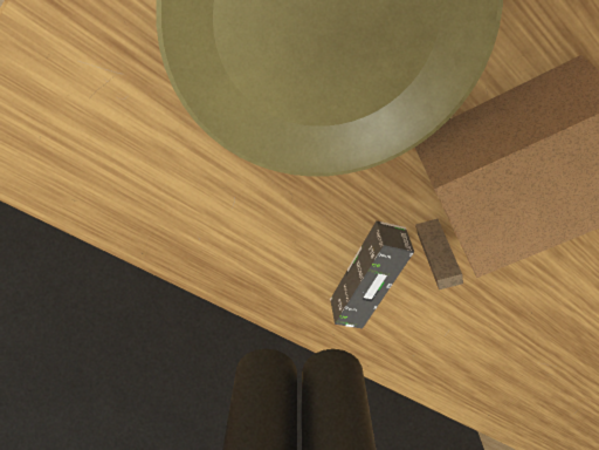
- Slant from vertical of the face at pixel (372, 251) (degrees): 1°
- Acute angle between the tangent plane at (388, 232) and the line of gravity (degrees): 0°
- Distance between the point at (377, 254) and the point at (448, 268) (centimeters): 5.0 centimeters
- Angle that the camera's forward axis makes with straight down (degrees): 41°
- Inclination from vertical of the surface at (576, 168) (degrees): 90°
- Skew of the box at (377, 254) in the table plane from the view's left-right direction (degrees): 70°
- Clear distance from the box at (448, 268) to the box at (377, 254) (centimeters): 0.8 centimeters
